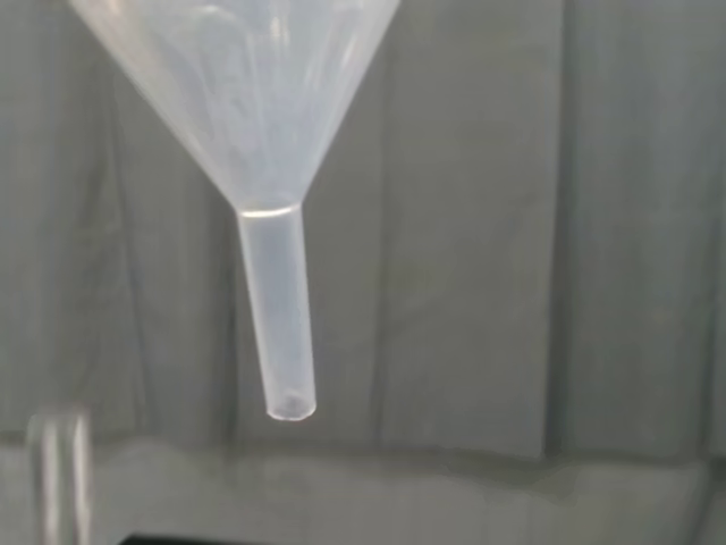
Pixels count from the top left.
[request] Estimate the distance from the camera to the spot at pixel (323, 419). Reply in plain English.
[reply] 1.063 meters from the camera.
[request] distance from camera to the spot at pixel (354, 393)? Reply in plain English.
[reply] About 1.040 meters.
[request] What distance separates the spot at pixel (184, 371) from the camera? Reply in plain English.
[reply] Its depth is about 1.086 meters.
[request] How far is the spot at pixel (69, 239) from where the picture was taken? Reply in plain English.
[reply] Approximately 1.049 meters.
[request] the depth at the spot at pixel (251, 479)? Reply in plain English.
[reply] 1.112 meters, roughly.
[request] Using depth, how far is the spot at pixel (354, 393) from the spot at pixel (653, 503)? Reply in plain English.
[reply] It's about 0.452 meters.
